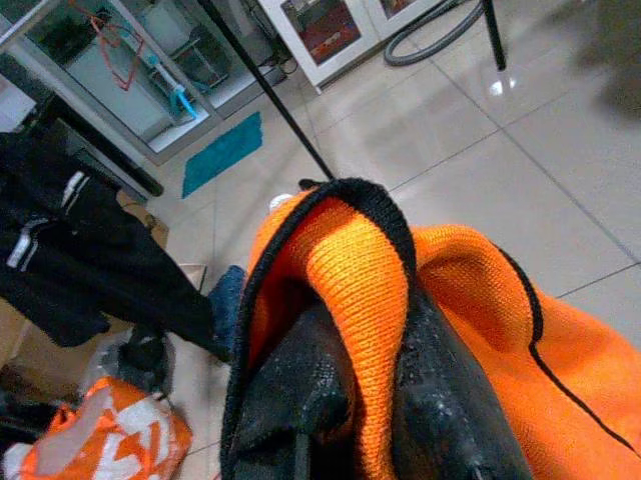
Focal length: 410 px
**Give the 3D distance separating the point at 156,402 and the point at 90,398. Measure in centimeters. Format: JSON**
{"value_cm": 17.6}

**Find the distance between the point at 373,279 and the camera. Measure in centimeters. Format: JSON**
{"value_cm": 6.3}

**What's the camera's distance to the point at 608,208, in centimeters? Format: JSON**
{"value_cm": 86.2}

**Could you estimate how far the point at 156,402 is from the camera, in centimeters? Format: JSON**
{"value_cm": 108.2}

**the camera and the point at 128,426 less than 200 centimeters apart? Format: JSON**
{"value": true}

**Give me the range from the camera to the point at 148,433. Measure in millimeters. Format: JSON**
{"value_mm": 1004}

